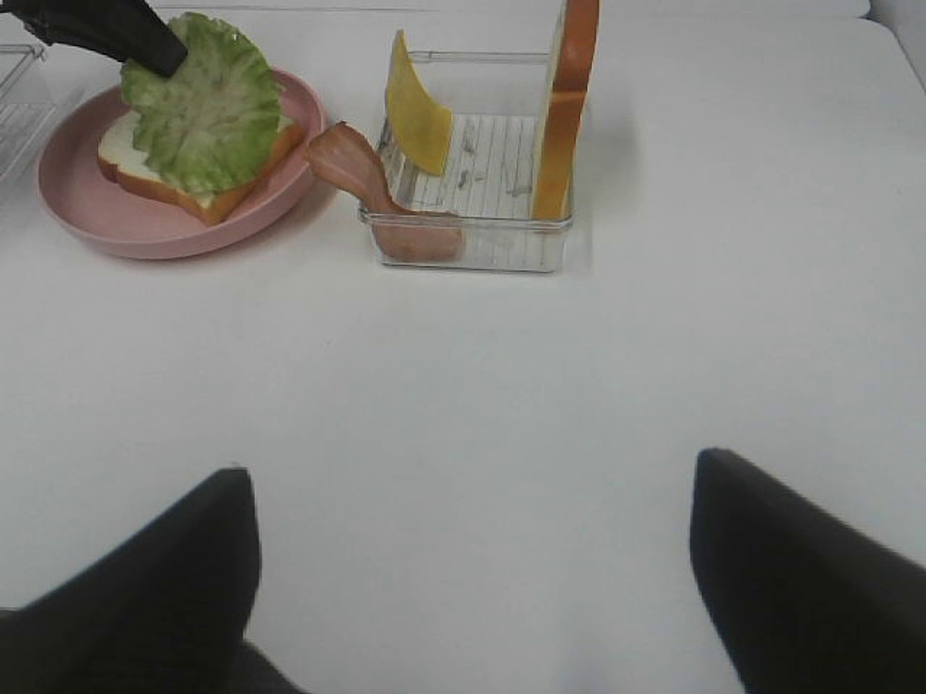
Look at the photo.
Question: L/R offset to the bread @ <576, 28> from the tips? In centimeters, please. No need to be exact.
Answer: right: 7

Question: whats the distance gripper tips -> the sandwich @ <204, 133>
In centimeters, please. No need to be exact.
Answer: 44

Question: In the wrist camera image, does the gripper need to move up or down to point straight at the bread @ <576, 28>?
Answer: up

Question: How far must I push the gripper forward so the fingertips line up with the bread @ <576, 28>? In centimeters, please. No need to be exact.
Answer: 33

